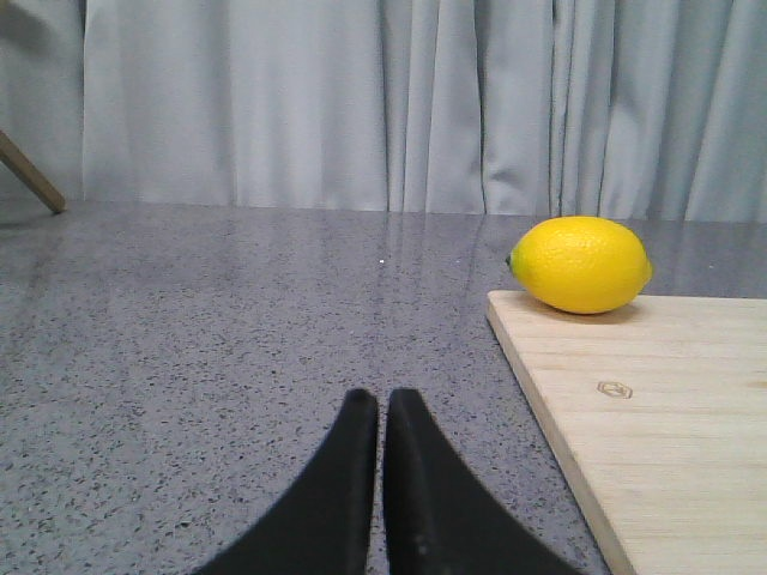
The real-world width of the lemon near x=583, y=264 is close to 89 millimeters.
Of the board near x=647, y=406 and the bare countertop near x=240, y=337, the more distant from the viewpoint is the bare countertop.
